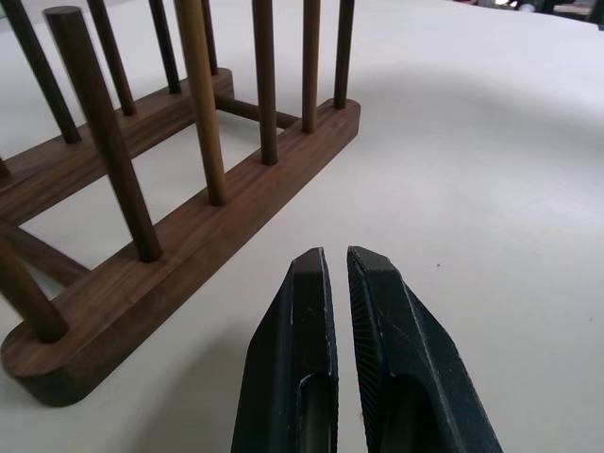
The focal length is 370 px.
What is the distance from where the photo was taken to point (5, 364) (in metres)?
0.106

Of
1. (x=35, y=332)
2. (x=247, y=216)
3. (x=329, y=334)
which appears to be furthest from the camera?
(x=247, y=216)

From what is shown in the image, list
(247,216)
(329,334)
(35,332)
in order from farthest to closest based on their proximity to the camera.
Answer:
(247,216) > (35,332) > (329,334)

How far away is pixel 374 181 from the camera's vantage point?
0.202m

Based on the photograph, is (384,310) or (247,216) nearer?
(384,310)

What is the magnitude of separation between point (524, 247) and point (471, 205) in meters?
0.033

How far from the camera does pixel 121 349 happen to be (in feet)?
0.400

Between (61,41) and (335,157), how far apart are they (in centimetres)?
15.2

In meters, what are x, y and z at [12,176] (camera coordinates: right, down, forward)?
(-0.145, -0.026, 0.182)

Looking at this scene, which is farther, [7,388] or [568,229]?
[568,229]

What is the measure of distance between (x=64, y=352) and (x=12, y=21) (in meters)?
0.160

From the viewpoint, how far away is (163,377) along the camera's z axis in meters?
0.120

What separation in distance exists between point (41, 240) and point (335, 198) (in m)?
0.143

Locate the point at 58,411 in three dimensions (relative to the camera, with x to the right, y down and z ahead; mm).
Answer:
(-75, 56, 112)

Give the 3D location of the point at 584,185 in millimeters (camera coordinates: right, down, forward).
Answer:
(154, -24, 201)

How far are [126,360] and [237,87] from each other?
229mm

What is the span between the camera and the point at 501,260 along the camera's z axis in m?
0.161

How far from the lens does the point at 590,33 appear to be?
0.410 meters

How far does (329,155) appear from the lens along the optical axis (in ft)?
0.708

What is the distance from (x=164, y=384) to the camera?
119mm

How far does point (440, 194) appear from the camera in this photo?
0.194m

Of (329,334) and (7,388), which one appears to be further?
(7,388)

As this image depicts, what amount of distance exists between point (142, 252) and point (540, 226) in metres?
0.179
